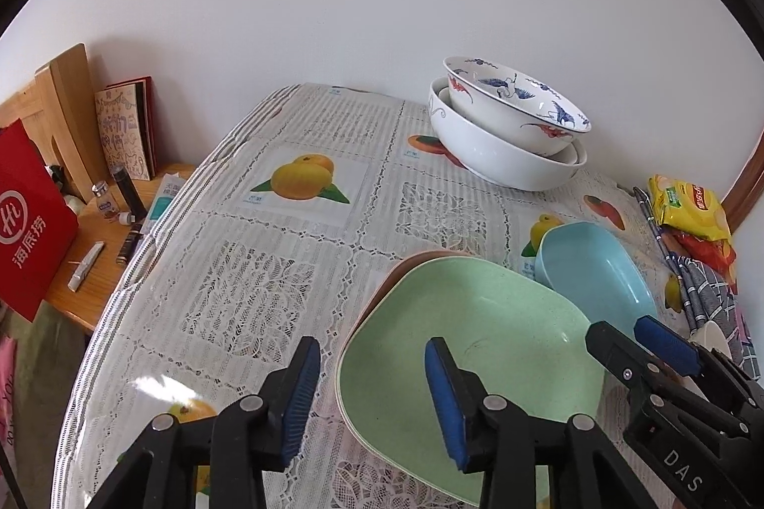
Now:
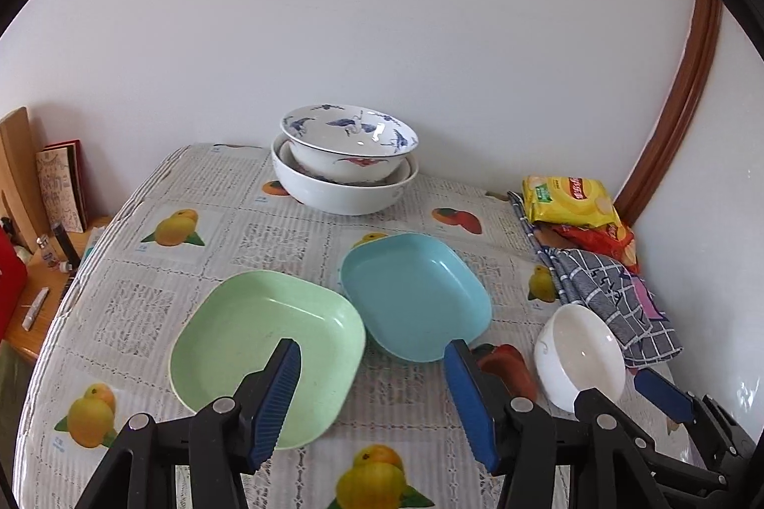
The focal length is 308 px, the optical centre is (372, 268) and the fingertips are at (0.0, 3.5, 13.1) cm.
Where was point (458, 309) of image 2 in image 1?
[629, 317]
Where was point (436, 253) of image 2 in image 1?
[610, 250]
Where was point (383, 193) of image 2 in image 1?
[566, 172]
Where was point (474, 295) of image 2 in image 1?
[642, 303]
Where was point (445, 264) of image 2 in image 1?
[618, 265]
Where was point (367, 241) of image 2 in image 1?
[550, 225]
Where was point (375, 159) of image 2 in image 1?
[565, 131]
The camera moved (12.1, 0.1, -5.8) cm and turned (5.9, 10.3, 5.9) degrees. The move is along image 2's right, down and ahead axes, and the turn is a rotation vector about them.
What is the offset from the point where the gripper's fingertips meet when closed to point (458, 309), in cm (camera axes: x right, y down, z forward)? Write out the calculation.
Match in image 1: (629, 317)
Lens distortion: too large to triangulate
Estimated depth ≈ 31.8 cm
Right of the camera ≈ 9.2 cm
Down from the camera ≈ 4.4 cm
Offset = (right, down, depth) − fingertips = (9.2, 4.4, 31.8) − (0.0, 3.5, 13.1) = (9.2, 0.9, 18.7) cm
Would closing now pinch that exact spot? no
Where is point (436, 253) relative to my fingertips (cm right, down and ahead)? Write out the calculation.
Match in image 1: (610, 250)
Lens distortion: too large to triangulate
Estimated depth ≈ 35.0 cm
Right of the camera = (x − centre x) × depth / focal length = (436 − 372) × 35.0 / 308 = 7.3 cm
Down from the camera = (y − centre y) × depth / focal length = (253 − 268) × 35.0 / 308 = -1.7 cm
Offset = (right, down, depth) − fingertips = (7.3, -1.7, 35.0) − (0.0, 3.5, 13.1) = (7.3, -5.2, 21.9) cm
Would closing now pinch that exact spot? no
